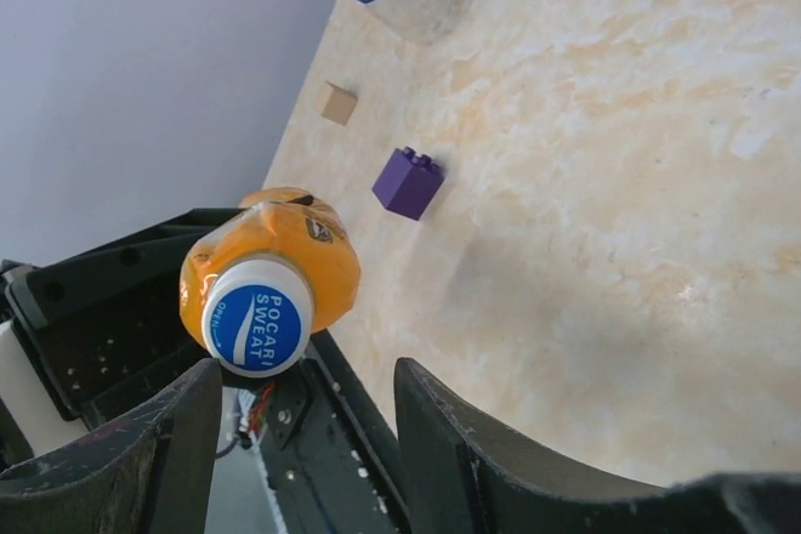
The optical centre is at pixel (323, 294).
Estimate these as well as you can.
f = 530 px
Starting at the gripper's fingertips, how far do you go along each camera axis (x right, y down, z forward) to get to the bottle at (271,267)? Answer in centimeters as x, y, z. -> (-1.1, -2.8, -0.1)
